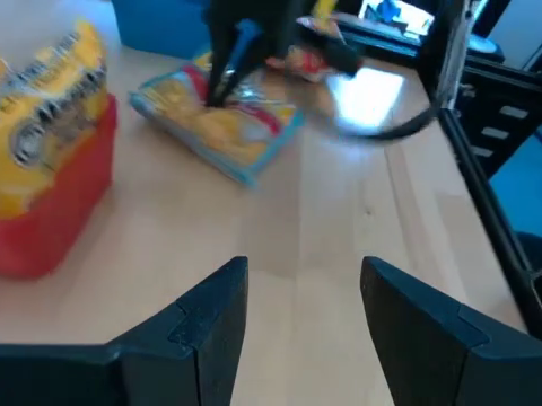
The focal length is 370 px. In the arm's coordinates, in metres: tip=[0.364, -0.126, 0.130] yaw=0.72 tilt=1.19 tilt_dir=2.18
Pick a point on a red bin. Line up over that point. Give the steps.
Red bin: pixel (16, 248)
Where the gripper would land: below the image
Error right in the image ≈ -0.124 m
Error up in the image ≈ 0.057 m
Image right, in the arm's axes = (cos(yaw), sin(yaw)) = (cos(0.72), sin(0.72)) = (0.752, 0.659)
Image up, in the arm's axes = (-sin(yaw), cos(yaw)) = (-0.659, 0.752)
Move = error right * image right + error up * image up = -0.124 * (0.752, 0.659) + 0.057 * (-0.659, 0.752) = (-0.131, -0.039) m
New position = tip + move = (0.364, -0.126) + (-0.131, -0.039) = (0.233, -0.165) m
Distance to move = sqrt((-0.131)^2 + (-0.039)^2) = 0.137 m
Lined up to begin with (within 0.02 m)? 0.137 >= 0.02, so no
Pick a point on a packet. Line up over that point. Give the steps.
Packet: pixel (11, 137)
Where the gripper would land: below the image
Error right in the image ≈ -0.126 m
Error up in the image ≈ 0.080 m
Image right, in the arm's axes = (cos(yaw), sin(yaw)) = (cos(0.72), sin(0.72)) = (0.752, 0.659)
Image up, in the arm's axes = (-sin(yaw), cos(yaw)) = (-0.659, 0.752)
Move = error right * image right + error up * image up = -0.126 * (0.752, 0.659) + 0.080 * (-0.659, 0.752) = (-0.147, -0.023) m
New position = tip + move = (0.364, -0.126) + (-0.147, -0.023) = (0.217, -0.149) m
Distance to move = sqrt((-0.147)^2 + (-0.023)^2) = 0.149 m
Lined up to begin with (within 0.02 m)? 0.149 >= 0.02, so no
